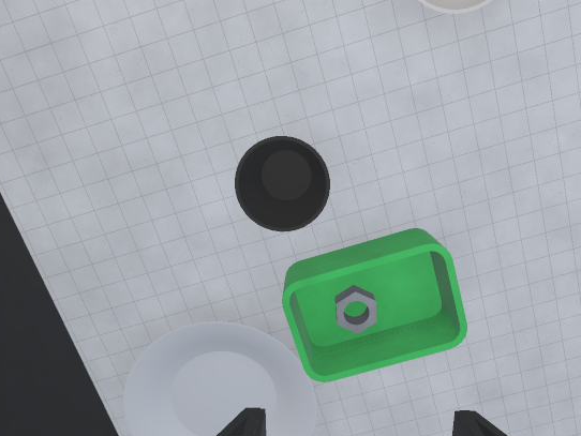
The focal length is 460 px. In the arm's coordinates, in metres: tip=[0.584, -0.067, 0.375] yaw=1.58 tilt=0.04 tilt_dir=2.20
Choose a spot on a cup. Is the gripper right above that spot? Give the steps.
Cup: at (282, 183)
Going straight down, the gripper lands at: (321, 207)
Offset right in the image ≈ -0.037 m
Offset up in the image ≈ 0.022 m
Image right, in the arm's axes = (cos(yaw), sin(yaw)) = (cos(1.58), sin(1.58)) = (-0.009, 1.000)
Image up, in the arm's axes = (-sin(yaw), cos(yaw)) = (-1.000, -0.009)
Move = offset right × image right + offset up × image up = -0.037 × (-0.009, 1.000) + 0.022 × (-1.000, -0.009) = (-0.022, -0.037) m
New position = tip + move = (0.584, -0.067) + (-0.022, -0.037) = (0.562, -0.104) m
Distance to move = √((-0.022)² + (-0.037)²) = 0.043 m
Lined up (within 0.02 m)? 0.043 ≥ 0.02, so no
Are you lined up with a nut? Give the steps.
Nut: at (360, 319)
Going straight down, the gripper lands at: (321, 207)
Offset right in the image ≈ 0.039 m
Offset up in the image ≈ -0.111 m
Image right, in the arm's axes = (cos(yaw), sin(yaw)) = (cos(1.58), sin(1.58)) = (-0.009, 1.000)
Image up, in the arm's axes = (-sin(yaw), cos(yaw)) = (-1.000, -0.009)
Move = offset right × image right + offset up × image up = 0.039 × (-0.009, 1.000) + (-0.111) × (-1.000, -0.009) = (0.111, 0.040) m
New position = tip + move = (0.584, -0.067) + (0.111, 0.040) = (0.695, -0.027) m
Distance to move = √(0.111² + 0.040²) = 0.118 m
Lined up (within 0.02 m)? 0.118 ≥ 0.02, so no
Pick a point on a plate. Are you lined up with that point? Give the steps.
Plate: at (214, 390)
Going straight down, the gripper lands at: (321, 207)
Offset right in the image ≈ -0.113 m
Offset up in the image ≈ -0.196 m
Image right, in the arm's axes = (cos(yaw), sin(yaw)) = (cos(1.58), sin(1.58)) = (-0.009, 1.000)
Image up, in the arm's axes = (-sin(yaw), cos(yaw)) = (-1.000, -0.009)
Move = offset right × image right + offset up × image up = -0.113 × (-0.009, 1.000) + (-0.196) × (-1.000, -0.009) = (0.197, -0.111) m
New position = tip + move = (0.584, -0.067) + (0.197, -0.111) = (0.781, -0.178) m
Distance to move = √(0.197² + (-0.111)²) = 0.226 m
Lined up (within 0.02 m)? 0.226 ≥ 0.02, so no
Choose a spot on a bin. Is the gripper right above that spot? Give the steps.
Bin: at (400, 296)
Going straight down, the gripper lands at: (321, 207)
Offset right in the image ≈ 0.080 m
Offset up in the image ≈ -0.091 m
Image right, in the arm's axes = (cos(yaw), sin(yaw)) = (cos(1.58), sin(1.58)) = (-0.009, 1.000)
Image up, in the arm's axes = (-sin(yaw), cos(yaw)) = (-1.000, -0.009)
Move = offset right × image right + offset up × image up = 0.080 × (-0.009, 1.000) + (-0.091) × (-1.000, -0.009) = (0.090, 0.081) m
New position = tip + move = (0.584, -0.067) + (0.090, 0.081) = (0.674, 0.014) m
Distance to move = √(0.090² + 0.081²) = 0.121 m
Lined up (within 0.02 m)? 0.121 ≥ 0.02, so no
